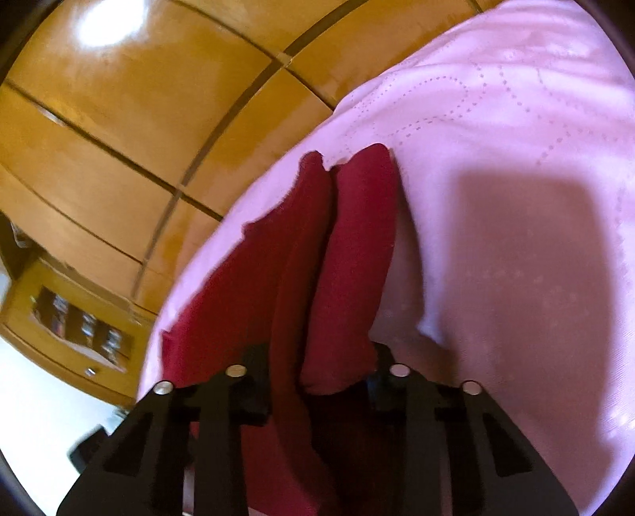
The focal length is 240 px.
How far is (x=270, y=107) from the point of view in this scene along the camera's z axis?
389mm

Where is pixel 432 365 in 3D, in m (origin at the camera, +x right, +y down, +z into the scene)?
(0.049, 0.044, 0.090)

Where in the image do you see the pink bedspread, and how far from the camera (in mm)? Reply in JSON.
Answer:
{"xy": [516, 159], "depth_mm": 77}

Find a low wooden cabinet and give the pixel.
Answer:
(72, 326)

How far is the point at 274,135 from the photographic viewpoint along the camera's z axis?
0.433 m

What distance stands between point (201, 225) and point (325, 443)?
631mm

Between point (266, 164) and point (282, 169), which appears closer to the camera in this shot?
point (282, 169)

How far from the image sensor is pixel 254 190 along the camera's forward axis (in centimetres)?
42.4

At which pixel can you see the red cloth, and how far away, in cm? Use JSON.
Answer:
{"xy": [349, 254], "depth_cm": 11.3}

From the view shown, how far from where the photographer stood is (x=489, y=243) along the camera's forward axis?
0.081 m

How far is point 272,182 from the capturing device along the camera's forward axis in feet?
1.209

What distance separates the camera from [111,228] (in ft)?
1.885

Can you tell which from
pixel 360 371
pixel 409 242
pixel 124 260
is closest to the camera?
pixel 360 371

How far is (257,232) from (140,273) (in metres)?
0.783

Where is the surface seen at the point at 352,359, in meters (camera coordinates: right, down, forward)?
(0.013, 0.036, 0.087)

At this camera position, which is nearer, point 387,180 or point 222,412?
point 222,412

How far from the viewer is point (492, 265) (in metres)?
0.077

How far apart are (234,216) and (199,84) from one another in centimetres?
28.8

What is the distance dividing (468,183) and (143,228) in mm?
779

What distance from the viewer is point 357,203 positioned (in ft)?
0.438
